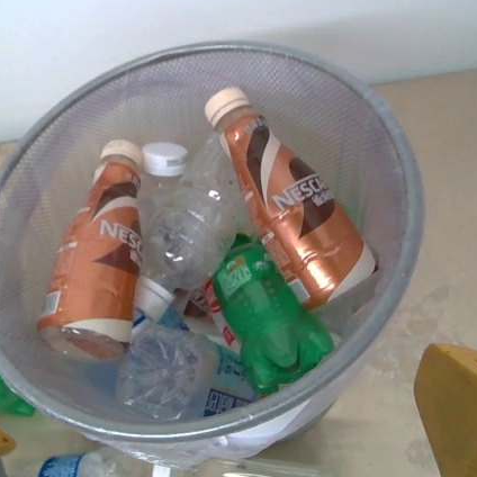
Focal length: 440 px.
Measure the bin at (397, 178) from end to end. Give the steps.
Physical size ≈ 25.5 cm
Opposite edges: (86, 435), (302, 52)
Size in pixels = √((302 − 86)² + (435 − 52)²) = 440 px
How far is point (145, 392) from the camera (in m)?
0.25
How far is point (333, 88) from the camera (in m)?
0.28
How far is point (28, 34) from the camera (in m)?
0.62
